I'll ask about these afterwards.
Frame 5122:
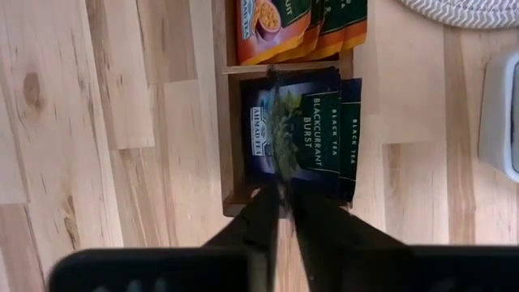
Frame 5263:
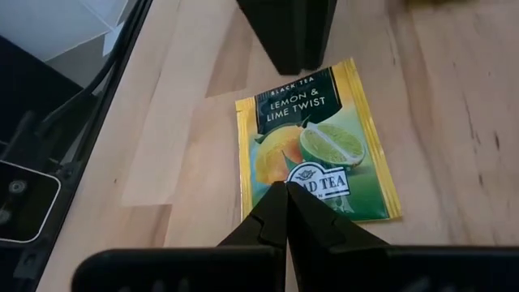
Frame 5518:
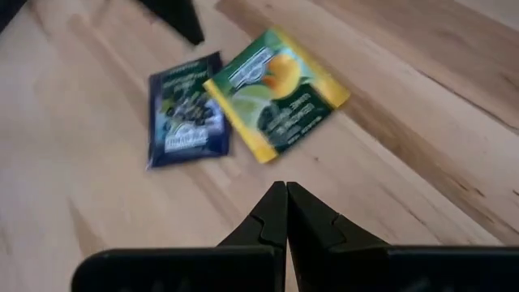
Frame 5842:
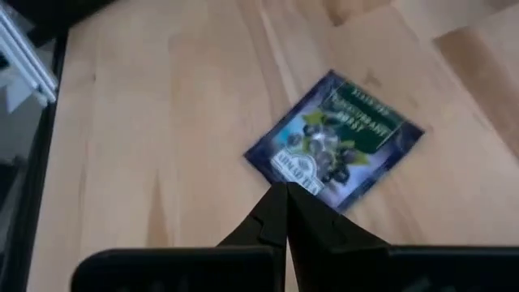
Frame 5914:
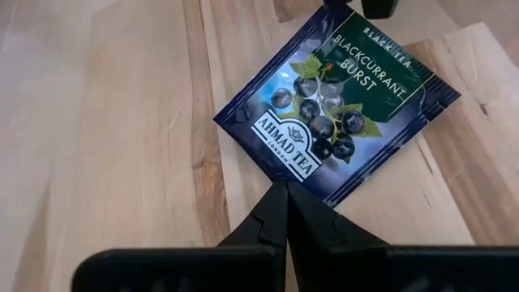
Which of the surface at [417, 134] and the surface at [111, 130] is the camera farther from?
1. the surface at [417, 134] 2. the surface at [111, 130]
2
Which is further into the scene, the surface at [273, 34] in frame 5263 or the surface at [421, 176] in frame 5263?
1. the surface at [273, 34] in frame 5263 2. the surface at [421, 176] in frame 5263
1
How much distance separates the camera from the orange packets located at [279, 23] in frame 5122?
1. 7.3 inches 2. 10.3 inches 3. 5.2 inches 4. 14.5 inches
3
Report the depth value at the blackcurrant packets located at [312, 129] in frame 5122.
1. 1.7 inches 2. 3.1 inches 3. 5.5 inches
3
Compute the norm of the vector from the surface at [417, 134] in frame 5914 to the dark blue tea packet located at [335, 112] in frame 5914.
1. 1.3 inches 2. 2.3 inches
1
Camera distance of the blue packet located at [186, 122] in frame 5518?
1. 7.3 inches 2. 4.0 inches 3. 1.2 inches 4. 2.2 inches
1
